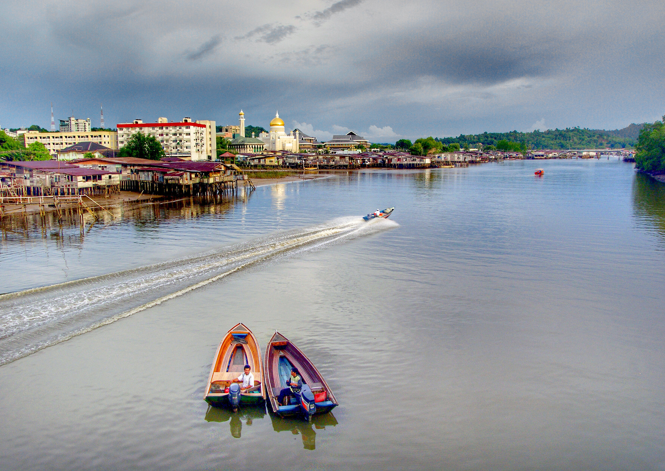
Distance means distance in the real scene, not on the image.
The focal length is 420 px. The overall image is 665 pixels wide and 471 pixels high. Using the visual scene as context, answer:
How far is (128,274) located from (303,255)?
30.9ft

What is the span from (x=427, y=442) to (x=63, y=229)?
102 ft

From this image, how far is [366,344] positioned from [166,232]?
21.3 metres

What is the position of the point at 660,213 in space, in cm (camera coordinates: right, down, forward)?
(3222, -214, 4150)

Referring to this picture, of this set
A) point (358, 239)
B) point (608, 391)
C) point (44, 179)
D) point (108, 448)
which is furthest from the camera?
point (44, 179)

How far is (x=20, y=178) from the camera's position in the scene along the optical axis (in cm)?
4259

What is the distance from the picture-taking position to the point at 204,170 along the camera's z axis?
53.6 metres

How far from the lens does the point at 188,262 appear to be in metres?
21.4

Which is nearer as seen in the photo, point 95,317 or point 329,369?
point 329,369

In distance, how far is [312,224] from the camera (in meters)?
34.4

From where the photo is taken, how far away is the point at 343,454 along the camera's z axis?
30.6ft

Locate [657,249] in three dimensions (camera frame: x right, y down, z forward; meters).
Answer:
(20.69, 0.89, 26.89)

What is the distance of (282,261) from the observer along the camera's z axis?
2334cm

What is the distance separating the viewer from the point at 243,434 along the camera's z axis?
390 inches

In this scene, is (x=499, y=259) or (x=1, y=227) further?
(x=1, y=227)

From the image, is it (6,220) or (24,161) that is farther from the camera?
(24,161)

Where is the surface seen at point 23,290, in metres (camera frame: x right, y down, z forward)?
(-12.41, 2.19, 16.97)

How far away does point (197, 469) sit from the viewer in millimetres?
8820

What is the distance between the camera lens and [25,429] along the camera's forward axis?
32.3 feet

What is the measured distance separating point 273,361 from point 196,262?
431 inches

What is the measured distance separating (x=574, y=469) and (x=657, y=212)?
43.5m

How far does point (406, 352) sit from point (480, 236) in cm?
1966

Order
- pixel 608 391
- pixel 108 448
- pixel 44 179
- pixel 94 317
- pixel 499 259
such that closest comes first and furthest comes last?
pixel 108 448 → pixel 608 391 → pixel 94 317 → pixel 499 259 → pixel 44 179
